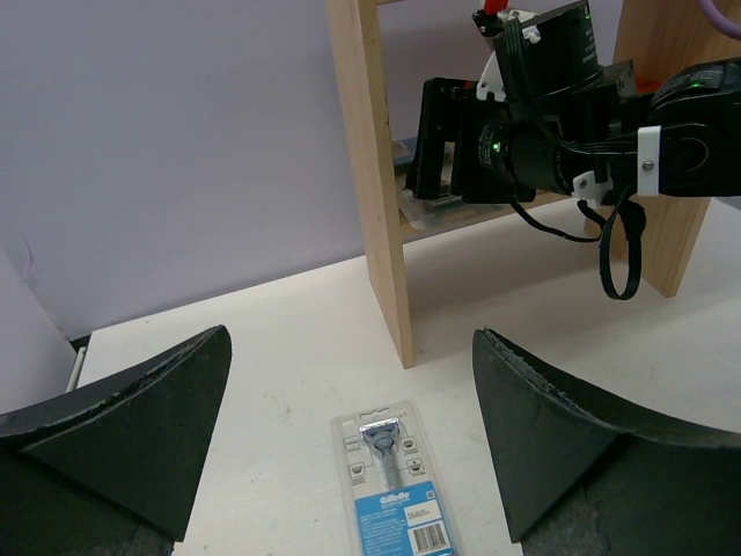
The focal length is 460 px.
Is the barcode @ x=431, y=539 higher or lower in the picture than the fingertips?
Lower.

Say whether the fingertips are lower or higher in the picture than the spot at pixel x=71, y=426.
Higher.

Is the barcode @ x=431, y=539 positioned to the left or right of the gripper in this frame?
Right.

